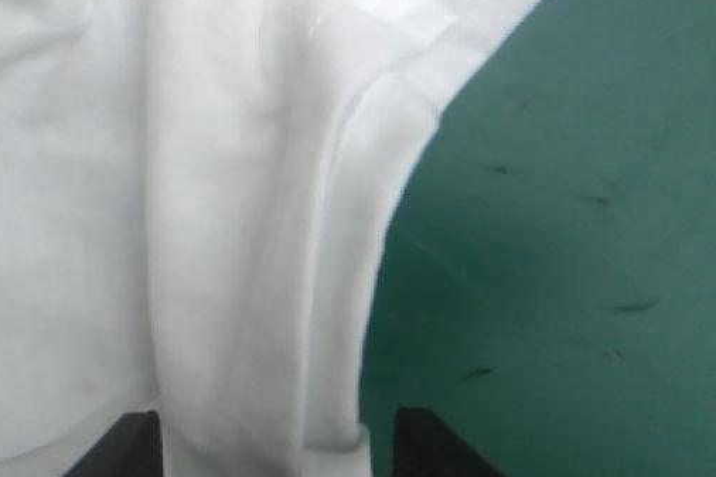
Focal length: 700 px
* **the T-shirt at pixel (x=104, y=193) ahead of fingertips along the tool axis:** 3.3 centimeters.
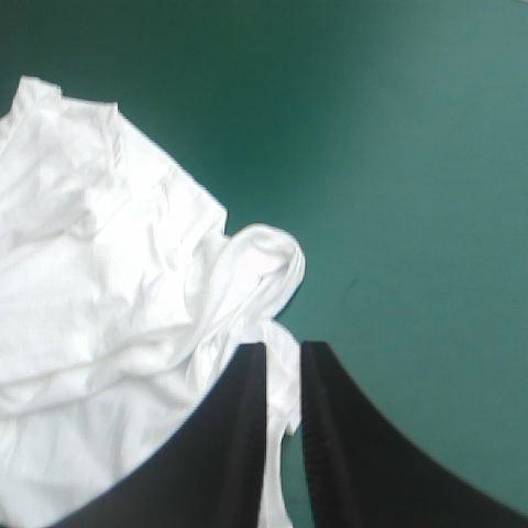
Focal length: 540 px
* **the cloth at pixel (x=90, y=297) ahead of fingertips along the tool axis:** 26.1 centimeters.
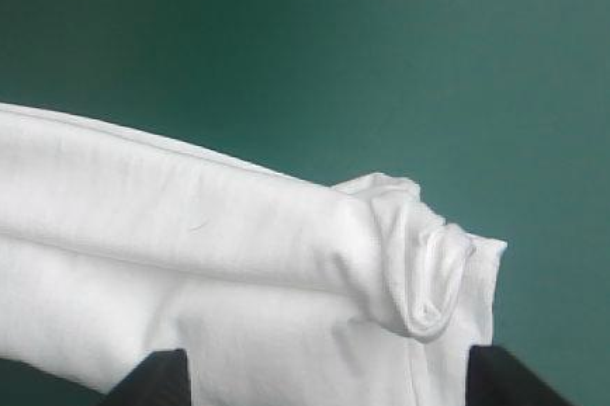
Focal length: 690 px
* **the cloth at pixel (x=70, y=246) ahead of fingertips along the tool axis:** 19.6 centimeters.
